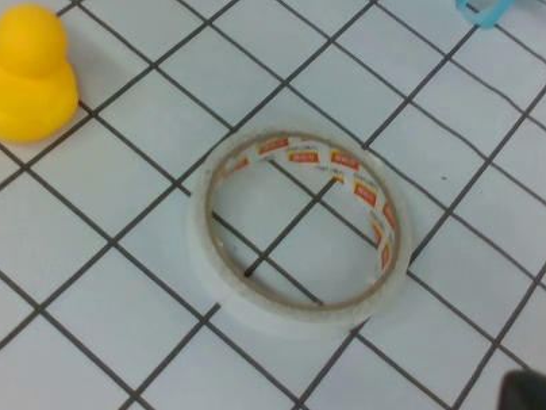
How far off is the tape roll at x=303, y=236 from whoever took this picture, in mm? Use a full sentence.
From where the picture was taken, the tape roll at x=303, y=236 is about 349 millimetres away.

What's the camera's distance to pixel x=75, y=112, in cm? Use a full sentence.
Looking through the camera, pixel x=75, y=112 is about 34.8 centimetres away.

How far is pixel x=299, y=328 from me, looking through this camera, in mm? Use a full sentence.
The z-distance from the camera to pixel x=299, y=328 is 315 millimetres.

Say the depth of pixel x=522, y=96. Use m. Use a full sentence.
The estimated depth of pixel x=522, y=96 from the camera is 0.428 metres.

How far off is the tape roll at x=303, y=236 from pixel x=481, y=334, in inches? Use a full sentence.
The segment joining pixel x=481, y=334 and the tape roll at x=303, y=236 has a length of 3.4 inches.

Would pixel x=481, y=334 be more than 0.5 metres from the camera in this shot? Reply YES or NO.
NO.

